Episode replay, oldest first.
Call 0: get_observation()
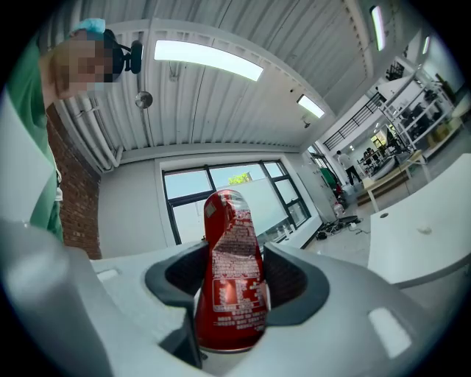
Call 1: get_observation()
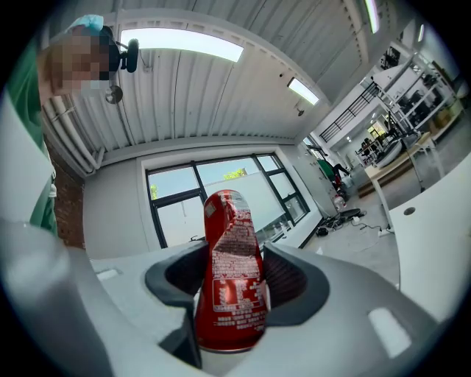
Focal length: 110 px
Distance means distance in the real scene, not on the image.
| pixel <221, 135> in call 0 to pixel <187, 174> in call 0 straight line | 1.09 m |
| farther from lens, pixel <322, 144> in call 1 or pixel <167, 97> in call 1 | Pixel <322, 144> in call 1 |
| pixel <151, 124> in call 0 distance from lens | 1.33 m |
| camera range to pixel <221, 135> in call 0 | 2.19 m |
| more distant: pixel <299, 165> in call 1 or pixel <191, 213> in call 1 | Pixel <299, 165> in call 1 |
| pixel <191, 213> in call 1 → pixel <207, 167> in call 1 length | 1.06 m |
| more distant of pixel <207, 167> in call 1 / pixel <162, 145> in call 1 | Pixel <207, 167> in call 1 |
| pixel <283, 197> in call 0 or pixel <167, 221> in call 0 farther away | Pixel <283, 197> in call 0 |
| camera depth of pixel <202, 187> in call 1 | 2.00 m |
